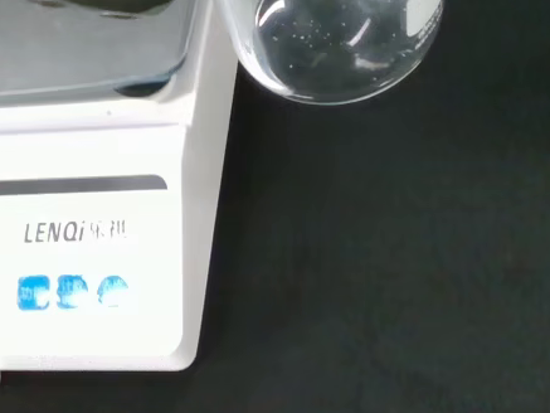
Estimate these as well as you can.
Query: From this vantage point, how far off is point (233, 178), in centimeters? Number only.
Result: 33.5
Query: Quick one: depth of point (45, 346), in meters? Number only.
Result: 0.290
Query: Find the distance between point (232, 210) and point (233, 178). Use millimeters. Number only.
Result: 15
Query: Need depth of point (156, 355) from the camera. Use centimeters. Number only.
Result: 28.3
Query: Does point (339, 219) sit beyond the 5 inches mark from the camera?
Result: Yes
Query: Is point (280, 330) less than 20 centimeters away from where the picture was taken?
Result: No
